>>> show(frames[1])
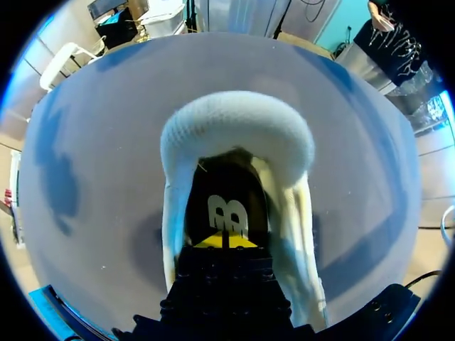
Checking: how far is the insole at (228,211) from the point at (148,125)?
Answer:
About 134 mm.
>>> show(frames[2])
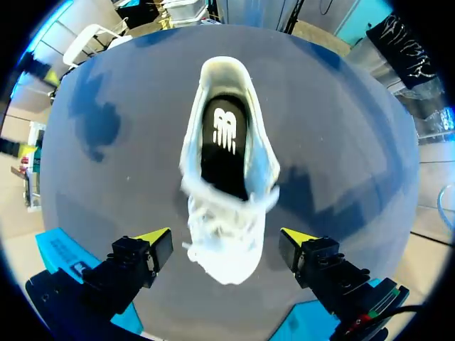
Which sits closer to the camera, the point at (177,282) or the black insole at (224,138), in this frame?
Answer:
Pretty sure it's the black insole at (224,138).
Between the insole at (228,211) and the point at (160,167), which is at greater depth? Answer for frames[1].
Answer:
I think the point at (160,167).
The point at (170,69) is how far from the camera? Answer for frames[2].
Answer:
233 mm or so.
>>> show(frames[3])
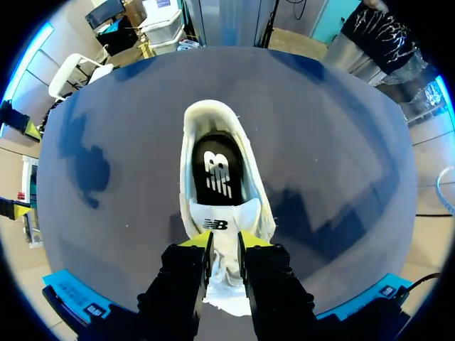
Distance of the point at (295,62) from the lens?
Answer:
Depth: 255 mm.
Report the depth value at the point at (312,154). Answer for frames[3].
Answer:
Depth: 227 mm.
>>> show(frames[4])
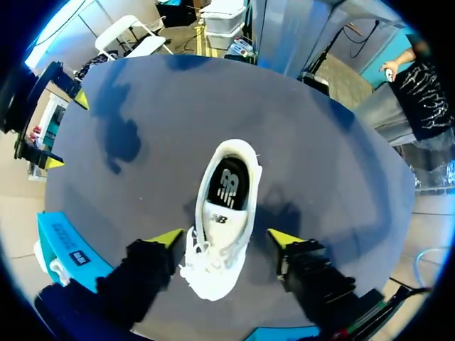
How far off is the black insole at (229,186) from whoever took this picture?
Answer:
I'd say 236 mm.
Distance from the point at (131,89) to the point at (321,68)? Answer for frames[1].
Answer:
approx 325 mm
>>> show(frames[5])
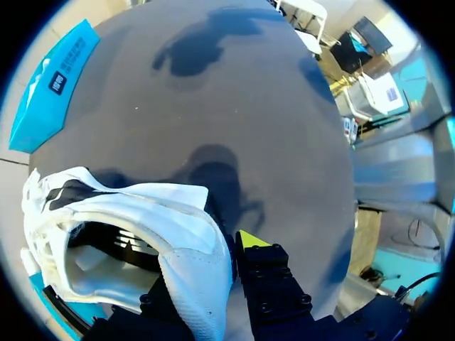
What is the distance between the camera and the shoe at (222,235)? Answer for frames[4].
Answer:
180 mm from the camera.
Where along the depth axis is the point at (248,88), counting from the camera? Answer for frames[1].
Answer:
The point at (248,88) sits about 165 mm away.
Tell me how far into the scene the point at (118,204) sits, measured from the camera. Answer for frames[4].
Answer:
The point at (118,204) sits about 285 mm away.
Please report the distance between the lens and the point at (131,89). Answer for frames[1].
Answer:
Depth: 159 mm.
